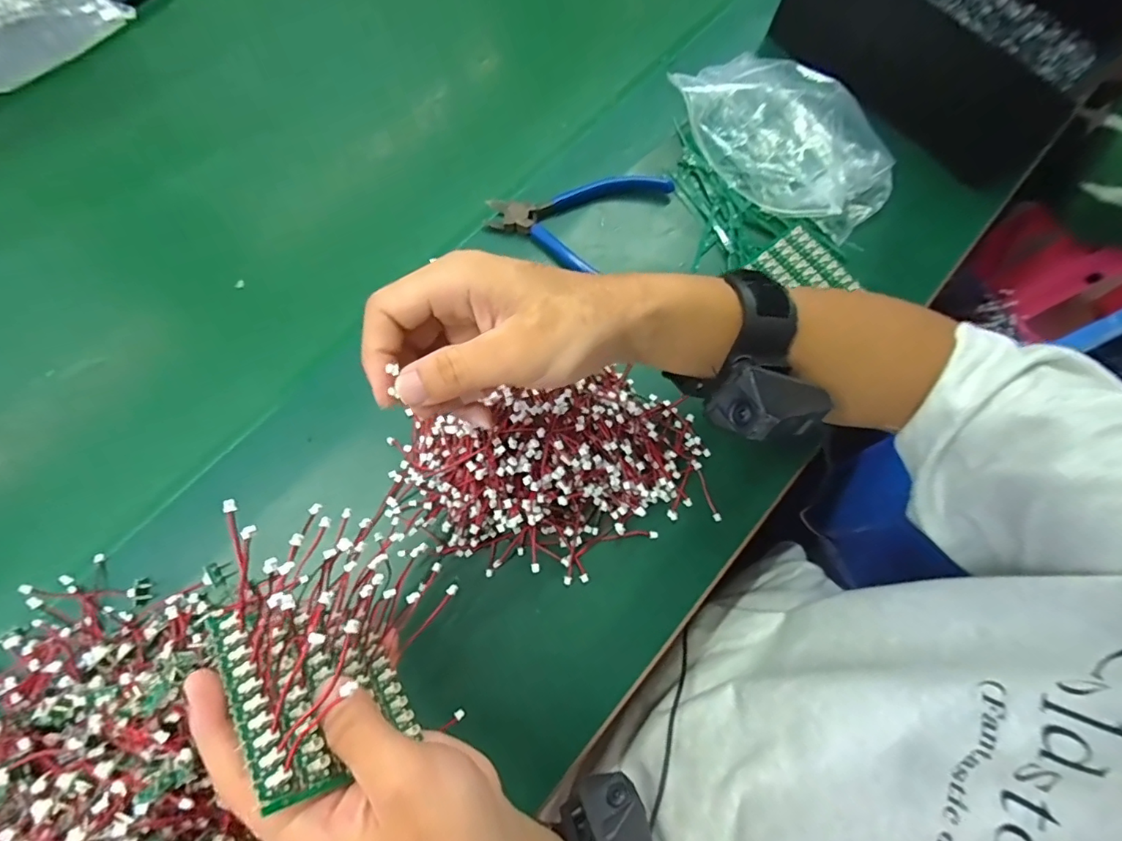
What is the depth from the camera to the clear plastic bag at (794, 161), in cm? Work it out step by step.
Edges: (682, 73), (839, 245)
True span across the view ≈ 17.8 cm
Apparent span = √((839 - 682)² + (245 - 73)²) = 233 px
Focal length ≈ 520 px
Distance = focal length × true span / apparent span = 520 × 17.8 / 233 = 39.7 cm
